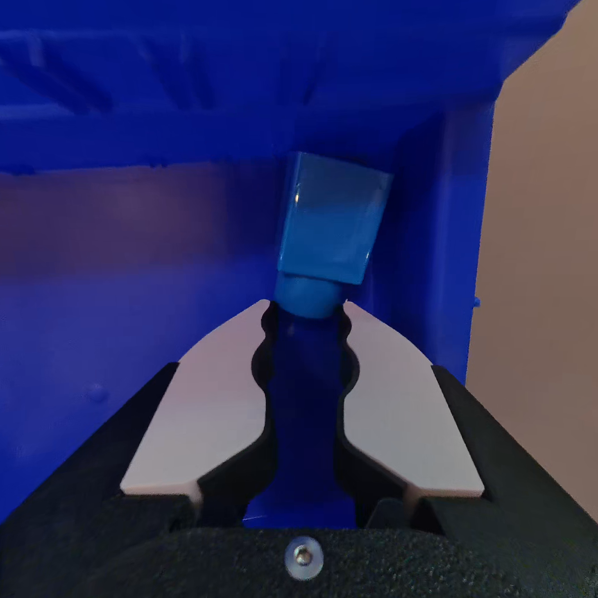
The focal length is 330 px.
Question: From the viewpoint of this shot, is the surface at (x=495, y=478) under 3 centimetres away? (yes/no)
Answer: No

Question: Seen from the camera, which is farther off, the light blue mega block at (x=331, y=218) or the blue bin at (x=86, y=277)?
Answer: The blue bin

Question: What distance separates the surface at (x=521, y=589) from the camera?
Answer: 4.2 centimetres

